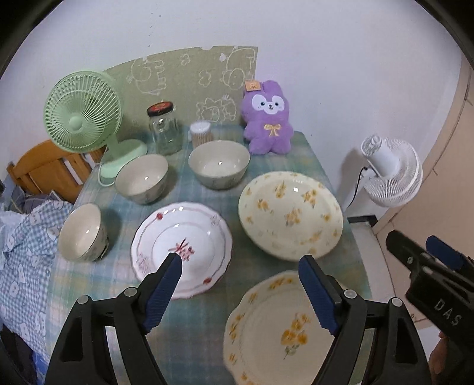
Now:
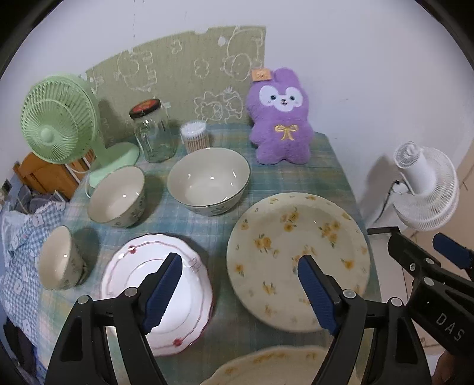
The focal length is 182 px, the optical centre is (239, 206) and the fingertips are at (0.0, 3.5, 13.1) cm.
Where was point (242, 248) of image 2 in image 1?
[249, 207]
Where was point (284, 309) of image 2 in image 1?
[285, 245]
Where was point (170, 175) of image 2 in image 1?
[188, 159]
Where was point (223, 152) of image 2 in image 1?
[228, 143]
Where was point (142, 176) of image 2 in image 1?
[165, 160]
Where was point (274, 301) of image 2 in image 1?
[277, 240]
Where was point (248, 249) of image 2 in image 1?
[253, 208]
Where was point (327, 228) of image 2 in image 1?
[307, 195]
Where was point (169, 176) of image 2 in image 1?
[188, 160]
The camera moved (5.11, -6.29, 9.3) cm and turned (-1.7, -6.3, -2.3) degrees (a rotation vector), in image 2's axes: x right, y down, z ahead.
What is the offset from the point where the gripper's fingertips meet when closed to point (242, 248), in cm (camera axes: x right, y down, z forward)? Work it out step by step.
Match in image 1: (249, 207)
Lens distortion: small
Corrected for the turn = (249, 207) rotated by (1.7, 6.3, 2.3) degrees = (269, 202)
Parallax in y = 202 − 248 = -46 px
Pixels from centre = 202 − 206 = -4 px
Depth = (focal length × move down − pixels from centre × move ahead) / parallax = (182 × (-6.29) − (-4) × 9.3) / (-46) = (-1144.78 − (-37.2)) / (-46) = -1107.58 / (-46) = 24.1 cm
Right of the camera = (x − centre x) × depth / focal length = (242 − 239) × 24.1 / 182 = 0.4 cm
Down from the camera = (y − centre y) × depth / focal length = (248 − 206) × 24.1 / 182 = 5.6 cm
From the fingertips = (right, down, depth) − fingertips = (0.4, 5.6, 24.1) − (0.0, 3.5, 13.1) = (0.4, 2.1, 11.0) cm
Would the fingertips close on that exact spot? no
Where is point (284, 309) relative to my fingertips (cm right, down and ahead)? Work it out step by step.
Match in image 1: (285, 245)
Lens distortion: too large to triangulate
Depth ≈ 18.7 cm
Right of the camera ≈ 5.4 cm
Down from the camera ≈ 12.2 cm
From the fingertips = (right, down, depth) − fingertips = (5.4, 12.2, 18.7) − (0.0, 3.5, 13.1) = (5.4, 8.7, 5.6) cm
Would the fingertips close on that exact spot? no
